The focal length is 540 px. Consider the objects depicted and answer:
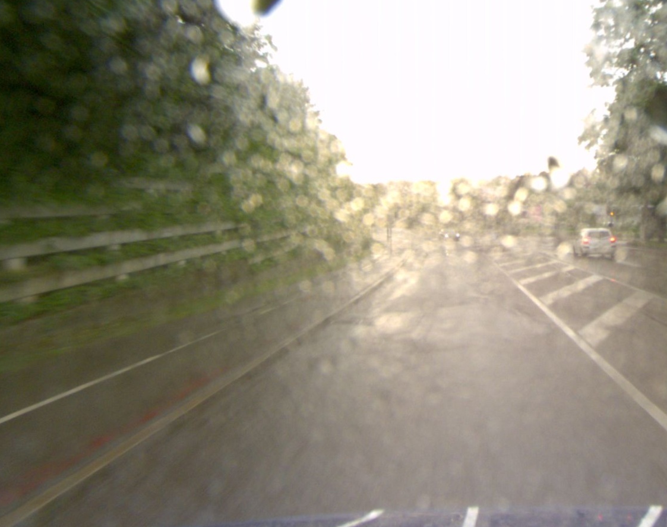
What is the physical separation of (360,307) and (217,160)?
7.68m

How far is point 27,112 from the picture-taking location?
39.6 feet

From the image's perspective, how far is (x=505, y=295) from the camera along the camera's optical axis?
13.1 meters

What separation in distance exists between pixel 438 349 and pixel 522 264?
59.6 ft

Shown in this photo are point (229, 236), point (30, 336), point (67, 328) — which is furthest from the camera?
point (229, 236)

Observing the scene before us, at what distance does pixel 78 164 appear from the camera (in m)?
11.3

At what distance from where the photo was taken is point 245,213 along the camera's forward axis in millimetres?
18765

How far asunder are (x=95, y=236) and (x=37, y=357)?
3065 mm

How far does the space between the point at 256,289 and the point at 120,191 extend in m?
4.81

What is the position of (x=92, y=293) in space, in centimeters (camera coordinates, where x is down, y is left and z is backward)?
(52, 411, -1140)

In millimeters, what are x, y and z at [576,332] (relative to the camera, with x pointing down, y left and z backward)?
(1123, -3863, -7953)

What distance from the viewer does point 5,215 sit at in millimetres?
9659

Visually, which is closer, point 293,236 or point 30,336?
point 30,336

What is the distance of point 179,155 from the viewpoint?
17130 millimetres

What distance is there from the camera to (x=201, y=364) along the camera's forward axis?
7.54m

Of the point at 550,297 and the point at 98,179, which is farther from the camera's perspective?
the point at 550,297

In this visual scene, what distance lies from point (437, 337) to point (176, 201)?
29.2ft

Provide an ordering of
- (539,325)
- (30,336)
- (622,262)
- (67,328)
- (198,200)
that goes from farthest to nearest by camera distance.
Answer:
(622,262) > (198,200) > (67,328) > (30,336) > (539,325)

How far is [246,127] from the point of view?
840 inches

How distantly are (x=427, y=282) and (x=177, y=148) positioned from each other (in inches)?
326

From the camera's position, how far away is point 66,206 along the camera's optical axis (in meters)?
10.9

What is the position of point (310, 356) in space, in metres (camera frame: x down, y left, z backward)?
(1.29, 0.19, -7.93)

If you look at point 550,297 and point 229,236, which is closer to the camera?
point 550,297
